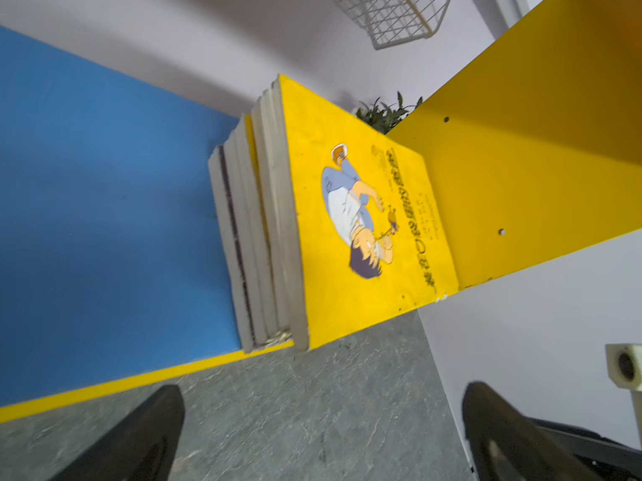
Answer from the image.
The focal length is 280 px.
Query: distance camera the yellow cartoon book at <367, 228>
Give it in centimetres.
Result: 20.5 centimetres from the camera.
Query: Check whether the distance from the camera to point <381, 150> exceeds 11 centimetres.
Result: yes
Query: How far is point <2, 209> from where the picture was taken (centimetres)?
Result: 13.6 centimetres or so.
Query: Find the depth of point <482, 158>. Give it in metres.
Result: That's 0.286 metres.
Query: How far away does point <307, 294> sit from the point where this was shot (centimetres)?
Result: Point <307, 294> sits about 15.0 centimetres away.
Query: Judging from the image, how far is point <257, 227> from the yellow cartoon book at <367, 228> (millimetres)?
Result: 78 millimetres or so.
